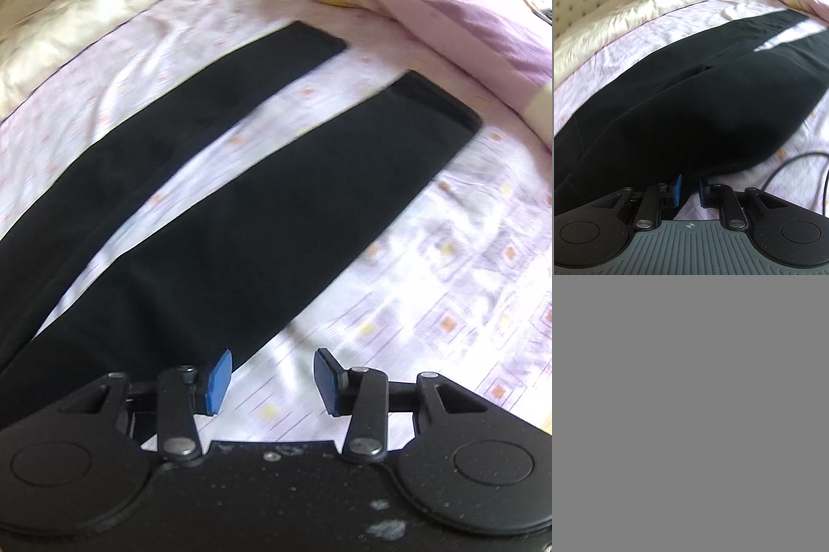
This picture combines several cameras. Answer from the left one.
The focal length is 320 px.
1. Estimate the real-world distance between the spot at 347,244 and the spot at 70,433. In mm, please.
About 199 mm.
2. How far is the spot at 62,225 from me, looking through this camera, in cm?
About 25.7 cm.
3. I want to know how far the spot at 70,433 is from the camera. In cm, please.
About 5.2 cm.
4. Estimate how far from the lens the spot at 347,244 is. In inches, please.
About 8.5 in.
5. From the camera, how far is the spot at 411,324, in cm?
About 20.2 cm.
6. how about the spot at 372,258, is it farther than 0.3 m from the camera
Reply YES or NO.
NO.
